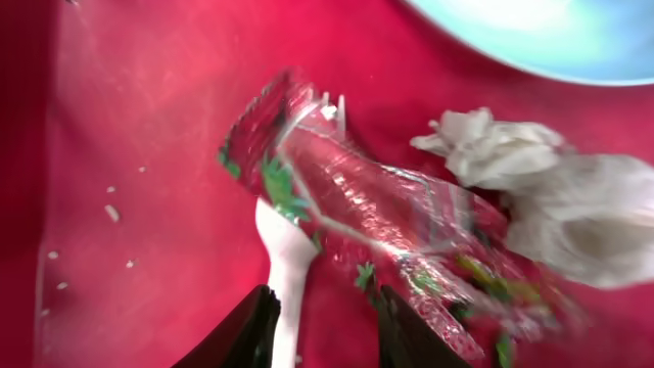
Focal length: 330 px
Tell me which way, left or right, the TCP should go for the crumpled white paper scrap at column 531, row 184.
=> right
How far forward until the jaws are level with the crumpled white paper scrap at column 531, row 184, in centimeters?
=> 1.4cm
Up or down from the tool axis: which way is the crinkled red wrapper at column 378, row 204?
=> up
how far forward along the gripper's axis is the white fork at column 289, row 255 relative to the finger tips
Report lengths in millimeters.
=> 17mm
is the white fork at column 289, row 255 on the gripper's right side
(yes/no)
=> no
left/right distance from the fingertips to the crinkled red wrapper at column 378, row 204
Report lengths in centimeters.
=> right 1.6cm
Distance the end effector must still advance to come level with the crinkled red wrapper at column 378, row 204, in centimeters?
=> 1.6cm
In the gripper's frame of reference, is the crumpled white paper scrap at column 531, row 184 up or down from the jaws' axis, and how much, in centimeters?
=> up 3.1cm
